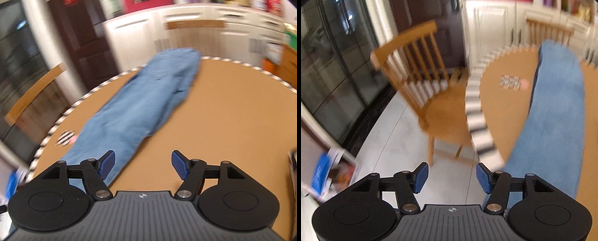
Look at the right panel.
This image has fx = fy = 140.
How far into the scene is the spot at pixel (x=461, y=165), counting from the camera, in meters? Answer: 1.011 meters
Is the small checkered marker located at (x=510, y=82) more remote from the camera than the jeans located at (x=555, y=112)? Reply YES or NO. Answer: YES
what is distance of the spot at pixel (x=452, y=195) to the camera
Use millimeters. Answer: 866 millimeters
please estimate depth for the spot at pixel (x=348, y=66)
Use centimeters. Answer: 128.4 centimeters
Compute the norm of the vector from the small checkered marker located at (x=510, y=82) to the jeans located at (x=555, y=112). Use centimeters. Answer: 14.6 centimeters
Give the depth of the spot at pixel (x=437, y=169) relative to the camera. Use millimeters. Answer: 1017 millimeters
